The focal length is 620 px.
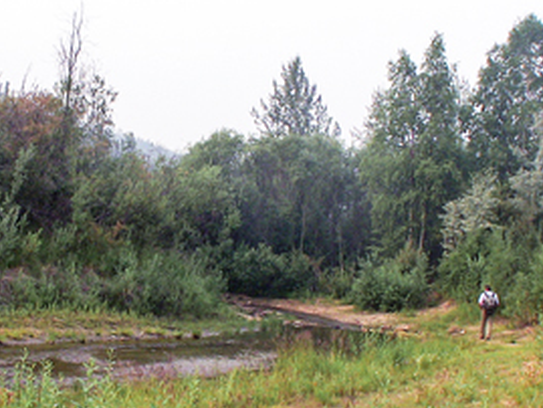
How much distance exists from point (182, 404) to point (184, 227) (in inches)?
1075

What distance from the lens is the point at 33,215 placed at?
2659cm

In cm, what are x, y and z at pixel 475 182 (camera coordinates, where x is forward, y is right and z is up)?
(4137, 1264, 123)

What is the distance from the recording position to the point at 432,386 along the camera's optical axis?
1096 centimetres

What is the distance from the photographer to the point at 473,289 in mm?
32429

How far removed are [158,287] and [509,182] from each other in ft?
81.8

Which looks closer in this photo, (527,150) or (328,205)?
(527,150)

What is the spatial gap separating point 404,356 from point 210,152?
130 feet

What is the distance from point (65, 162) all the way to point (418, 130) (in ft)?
90.1

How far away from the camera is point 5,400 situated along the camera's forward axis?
23.5 feet

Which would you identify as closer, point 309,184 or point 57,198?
point 57,198

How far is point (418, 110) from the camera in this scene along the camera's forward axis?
4679 centimetres

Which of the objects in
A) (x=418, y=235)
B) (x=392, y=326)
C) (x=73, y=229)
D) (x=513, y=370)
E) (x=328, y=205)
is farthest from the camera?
(x=328, y=205)

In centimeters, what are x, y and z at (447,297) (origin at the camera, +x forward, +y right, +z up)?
(3659, 983, -541)

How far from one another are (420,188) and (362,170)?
16.3ft

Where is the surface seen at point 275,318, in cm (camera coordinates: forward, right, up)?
(3057, 14, -565)

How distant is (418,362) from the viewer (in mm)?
13637

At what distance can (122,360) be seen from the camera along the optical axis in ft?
48.5

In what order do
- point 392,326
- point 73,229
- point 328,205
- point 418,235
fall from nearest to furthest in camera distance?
point 73,229 → point 392,326 → point 418,235 → point 328,205

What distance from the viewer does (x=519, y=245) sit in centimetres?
3209

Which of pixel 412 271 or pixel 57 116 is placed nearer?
pixel 57 116

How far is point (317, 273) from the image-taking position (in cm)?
4730

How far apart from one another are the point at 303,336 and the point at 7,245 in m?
10.8
